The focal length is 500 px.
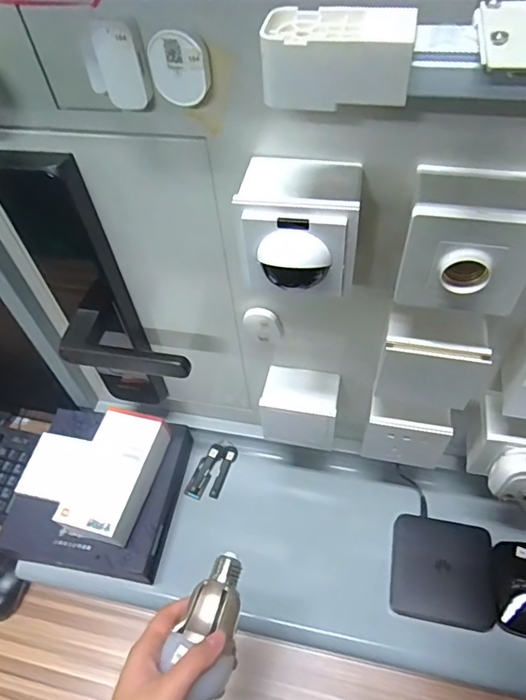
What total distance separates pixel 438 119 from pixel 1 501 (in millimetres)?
782

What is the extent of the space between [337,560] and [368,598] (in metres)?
0.067

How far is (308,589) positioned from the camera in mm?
774

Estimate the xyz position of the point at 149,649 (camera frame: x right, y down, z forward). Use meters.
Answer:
(-0.090, 0.236, 0.392)

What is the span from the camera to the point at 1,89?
0.381 meters

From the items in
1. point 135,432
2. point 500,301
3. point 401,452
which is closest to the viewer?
point 500,301

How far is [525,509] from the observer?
25.29 inches

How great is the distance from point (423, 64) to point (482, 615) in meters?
0.578

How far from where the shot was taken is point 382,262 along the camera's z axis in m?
0.430

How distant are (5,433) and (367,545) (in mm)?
609

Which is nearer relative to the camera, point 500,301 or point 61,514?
point 500,301

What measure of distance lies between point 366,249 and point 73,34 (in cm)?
26.5

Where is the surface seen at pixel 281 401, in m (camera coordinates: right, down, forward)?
(0.020, 0.058, 0.559)

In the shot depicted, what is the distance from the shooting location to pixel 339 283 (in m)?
0.375

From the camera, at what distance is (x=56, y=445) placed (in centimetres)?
66.3

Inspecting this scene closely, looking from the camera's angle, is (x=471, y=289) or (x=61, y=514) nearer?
(x=471, y=289)

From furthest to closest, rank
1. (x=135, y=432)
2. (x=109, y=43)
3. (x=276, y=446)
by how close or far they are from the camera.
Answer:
(x=276, y=446) > (x=135, y=432) > (x=109, y=43)

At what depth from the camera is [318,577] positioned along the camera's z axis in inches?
30.43

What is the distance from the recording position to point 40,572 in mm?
683

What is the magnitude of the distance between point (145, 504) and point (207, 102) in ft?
1.619

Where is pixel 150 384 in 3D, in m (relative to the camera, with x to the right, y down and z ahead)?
(-0.152, 0.047, 0.670)

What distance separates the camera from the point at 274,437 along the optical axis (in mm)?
617
